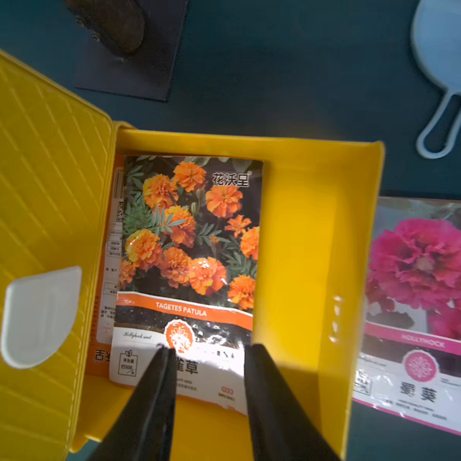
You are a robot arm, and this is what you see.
1. How far ahead of your fingertips is the glossy magenta-flowered seed packet at pixel (444, 274), counting only the way the gripper faces (cm)?
About 11.6 cm.
2. I need to line up with the glossy magenta-flowered seed packet at pixel (444, 274). How far sideways (cm)?
Right by 19.7 cm.
